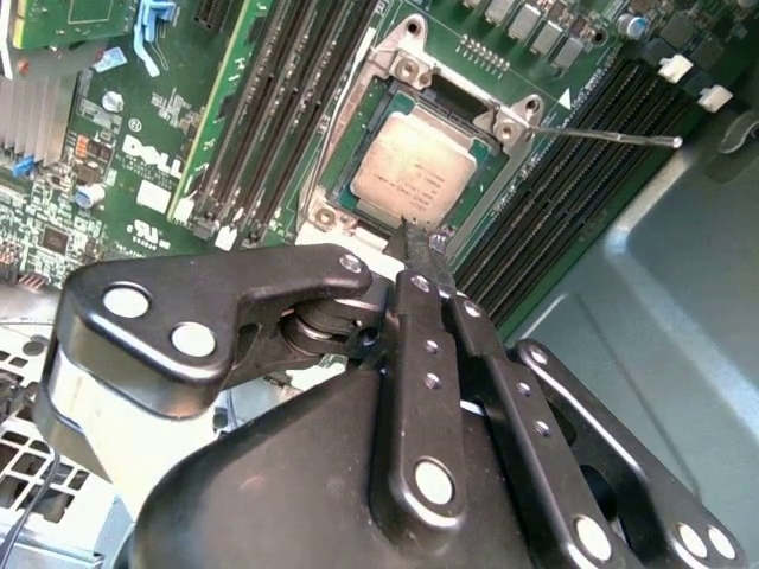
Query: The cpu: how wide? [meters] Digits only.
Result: 0.043
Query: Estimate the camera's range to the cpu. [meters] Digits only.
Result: 0.193
